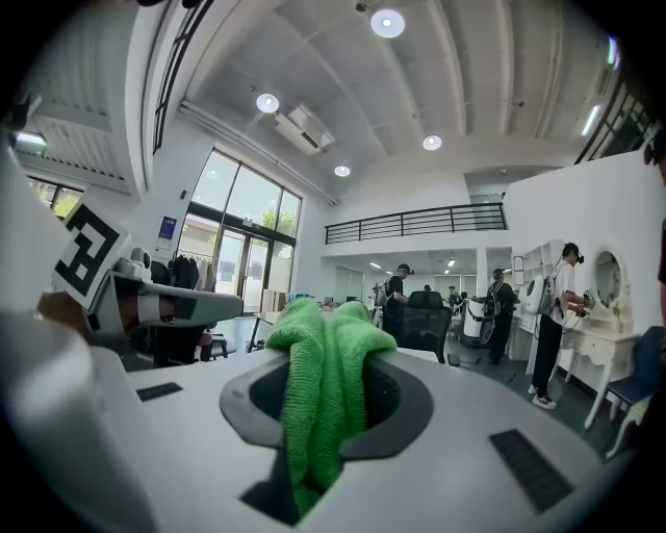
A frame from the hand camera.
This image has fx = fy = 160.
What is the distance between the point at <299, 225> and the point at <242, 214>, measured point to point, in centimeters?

202.7

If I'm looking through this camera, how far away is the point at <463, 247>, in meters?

3.416

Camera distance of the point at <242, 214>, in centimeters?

401.2

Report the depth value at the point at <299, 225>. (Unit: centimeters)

553.5

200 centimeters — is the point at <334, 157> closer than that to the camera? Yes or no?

no

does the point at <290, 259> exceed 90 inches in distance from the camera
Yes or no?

yes

